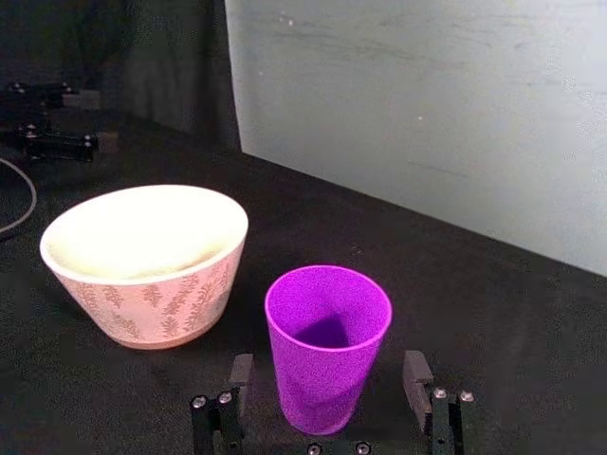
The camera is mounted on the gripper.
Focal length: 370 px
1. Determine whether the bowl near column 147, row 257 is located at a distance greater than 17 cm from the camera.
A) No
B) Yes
B)
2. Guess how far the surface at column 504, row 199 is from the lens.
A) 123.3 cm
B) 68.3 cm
B)
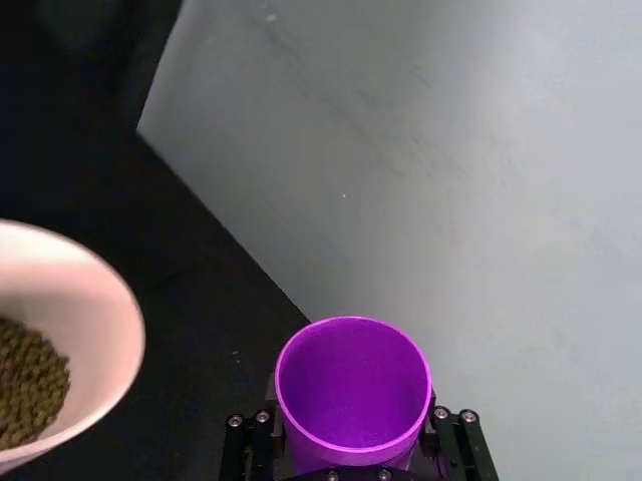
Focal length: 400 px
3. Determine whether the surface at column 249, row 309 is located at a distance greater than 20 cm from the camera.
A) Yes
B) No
A)
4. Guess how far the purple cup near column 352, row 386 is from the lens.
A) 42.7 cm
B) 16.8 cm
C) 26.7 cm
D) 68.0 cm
B)
